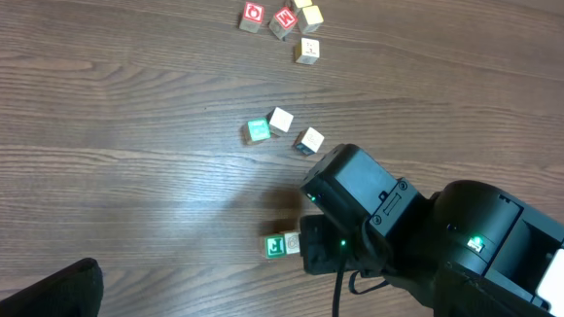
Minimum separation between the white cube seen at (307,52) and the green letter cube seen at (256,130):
13 centimetres
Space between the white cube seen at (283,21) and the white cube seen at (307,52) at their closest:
2 centimetres
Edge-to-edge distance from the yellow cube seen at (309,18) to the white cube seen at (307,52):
3 centimetres
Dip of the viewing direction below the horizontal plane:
67°
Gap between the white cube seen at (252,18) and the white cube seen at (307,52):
7 centimetres
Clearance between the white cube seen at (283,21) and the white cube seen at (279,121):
13 centimetres
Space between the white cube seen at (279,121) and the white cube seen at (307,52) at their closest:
10 centimetres
